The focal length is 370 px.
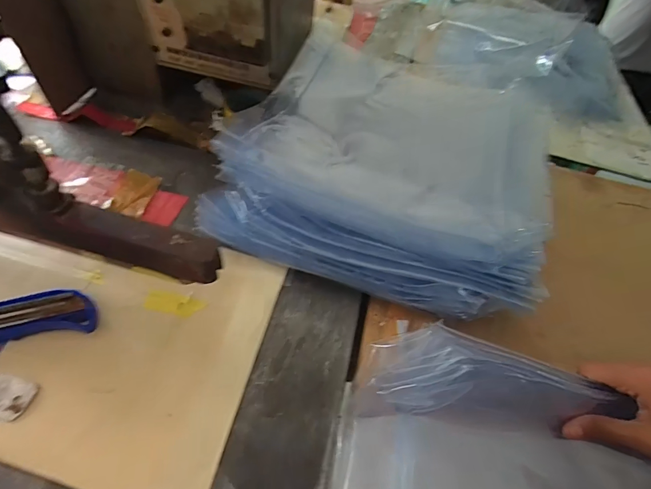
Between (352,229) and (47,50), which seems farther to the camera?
(47,50)

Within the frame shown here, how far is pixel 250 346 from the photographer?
1.044ft

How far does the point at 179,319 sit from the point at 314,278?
13.2 centimetres

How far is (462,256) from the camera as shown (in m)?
0.34

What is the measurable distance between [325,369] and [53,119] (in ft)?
1.55

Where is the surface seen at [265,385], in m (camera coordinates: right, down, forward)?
(-0.050, 0.117, 0.304)

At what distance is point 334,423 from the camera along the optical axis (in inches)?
11.51

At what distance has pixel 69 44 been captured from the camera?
45.9 cm

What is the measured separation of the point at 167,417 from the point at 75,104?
43.7 cm

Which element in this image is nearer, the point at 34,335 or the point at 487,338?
the point at 34,335

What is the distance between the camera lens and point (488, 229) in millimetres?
328

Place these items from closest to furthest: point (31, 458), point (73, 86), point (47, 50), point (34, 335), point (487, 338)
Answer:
1. point (31, 458)
2. point (34, 335)
3. point (487, 338)
4. point (47, 50)
5. point (73, 86)

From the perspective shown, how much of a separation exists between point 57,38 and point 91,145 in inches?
5.07

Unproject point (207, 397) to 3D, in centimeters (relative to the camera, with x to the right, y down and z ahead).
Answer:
(-9.3, 12.1, 29.0)

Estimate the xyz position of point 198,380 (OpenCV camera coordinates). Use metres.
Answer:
(-0.103, 0.110, 0.296)

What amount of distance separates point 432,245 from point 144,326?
26.7 cm

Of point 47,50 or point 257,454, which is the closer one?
point 257,454

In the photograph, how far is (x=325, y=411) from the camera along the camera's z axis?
0.30m

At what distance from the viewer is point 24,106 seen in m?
0.47

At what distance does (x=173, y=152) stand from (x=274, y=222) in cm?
20.6

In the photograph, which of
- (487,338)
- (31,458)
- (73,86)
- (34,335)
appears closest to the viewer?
(31,458)

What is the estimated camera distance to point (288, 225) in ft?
1.17

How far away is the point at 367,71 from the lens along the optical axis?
1.569 ft
